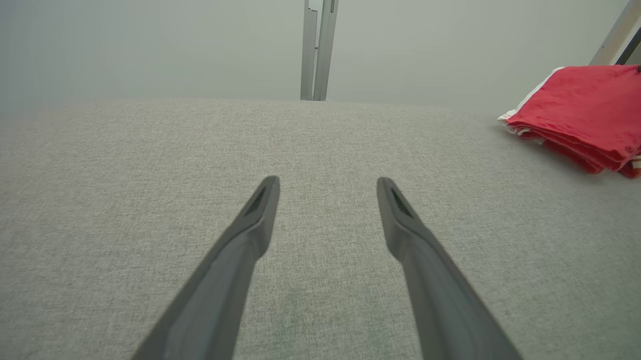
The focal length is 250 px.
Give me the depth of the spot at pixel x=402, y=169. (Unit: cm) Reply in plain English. Around 25.5 centimetres.
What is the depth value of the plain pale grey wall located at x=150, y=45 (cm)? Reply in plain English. The camera is 56.5 centimetres from the plain pale grey wall located at x=150, y=45.
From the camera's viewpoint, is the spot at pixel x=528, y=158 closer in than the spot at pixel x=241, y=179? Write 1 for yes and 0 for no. 0
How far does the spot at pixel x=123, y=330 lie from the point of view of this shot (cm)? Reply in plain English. Roughly 12.7 centimetres.
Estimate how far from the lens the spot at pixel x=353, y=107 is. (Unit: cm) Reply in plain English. About 39.3 centimetres from the camera.
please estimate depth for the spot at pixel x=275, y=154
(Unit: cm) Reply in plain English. The camera is 25.5 centimetres from the spot at pixel x=275, y=154.
